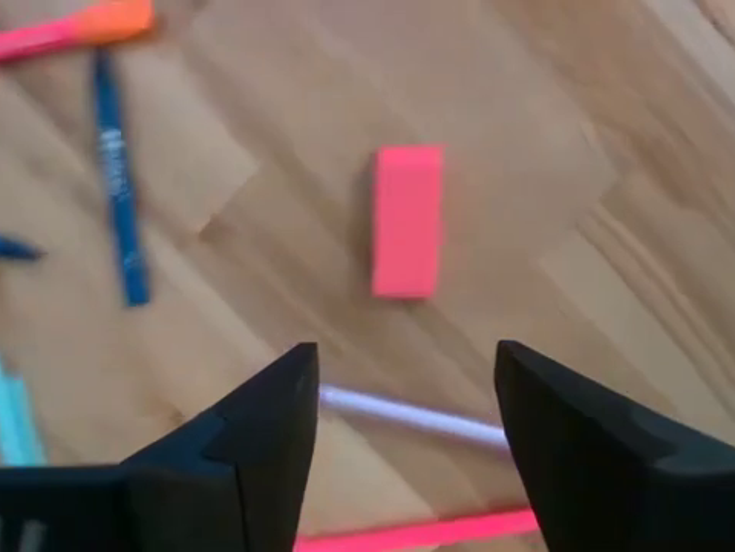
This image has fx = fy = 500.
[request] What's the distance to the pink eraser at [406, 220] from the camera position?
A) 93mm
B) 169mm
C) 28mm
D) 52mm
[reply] B
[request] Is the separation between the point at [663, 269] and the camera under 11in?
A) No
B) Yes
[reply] B
